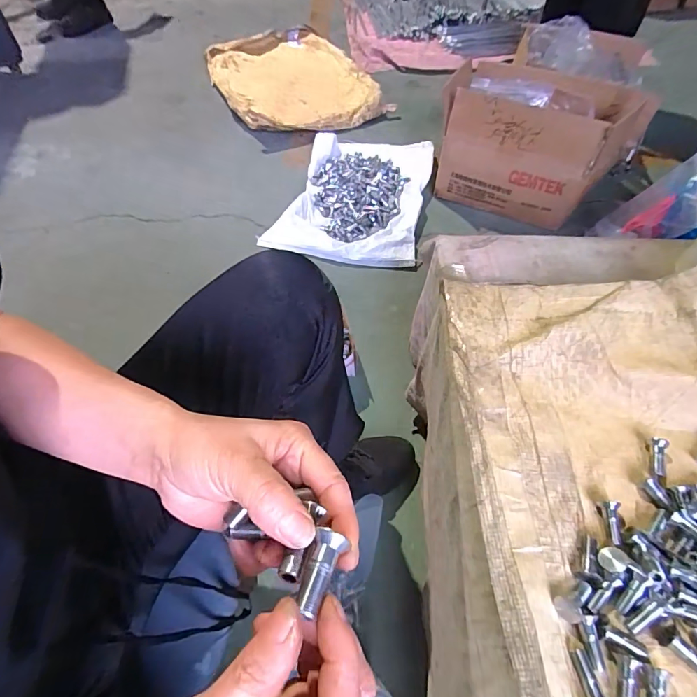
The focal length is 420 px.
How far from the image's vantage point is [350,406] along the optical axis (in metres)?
0.564

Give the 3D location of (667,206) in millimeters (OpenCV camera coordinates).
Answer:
(704, -312, 919)

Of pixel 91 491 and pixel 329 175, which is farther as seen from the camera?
pixel 329 175

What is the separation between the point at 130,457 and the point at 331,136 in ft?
4.297

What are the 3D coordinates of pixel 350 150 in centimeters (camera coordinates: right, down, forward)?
(0.6, -62.8, 131.9)

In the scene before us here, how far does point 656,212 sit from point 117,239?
1305 millimetres

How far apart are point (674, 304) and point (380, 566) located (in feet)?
1.746

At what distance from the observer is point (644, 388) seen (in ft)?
1.413

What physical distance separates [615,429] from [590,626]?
19.4 centimetres

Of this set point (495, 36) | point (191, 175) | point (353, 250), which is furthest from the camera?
point (495, 36)

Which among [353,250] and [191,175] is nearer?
[353,250]

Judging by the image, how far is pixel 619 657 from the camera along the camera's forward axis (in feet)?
1.029

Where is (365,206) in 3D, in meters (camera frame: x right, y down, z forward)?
(0.045, -0.373, 1.092)

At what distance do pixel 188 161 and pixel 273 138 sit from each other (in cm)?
28.5

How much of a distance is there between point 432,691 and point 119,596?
0.380 m

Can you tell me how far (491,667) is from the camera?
324mm

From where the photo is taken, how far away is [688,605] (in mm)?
332

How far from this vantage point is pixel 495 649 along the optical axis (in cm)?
32.7

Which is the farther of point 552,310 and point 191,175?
point 191,175

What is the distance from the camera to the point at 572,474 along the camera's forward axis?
0.390 metres

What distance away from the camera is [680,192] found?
90.0 cm

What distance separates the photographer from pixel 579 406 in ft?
1.437

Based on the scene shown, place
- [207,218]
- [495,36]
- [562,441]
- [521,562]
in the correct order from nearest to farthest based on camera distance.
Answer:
[521,562]
[562,441]
[207,218]
[495,36]
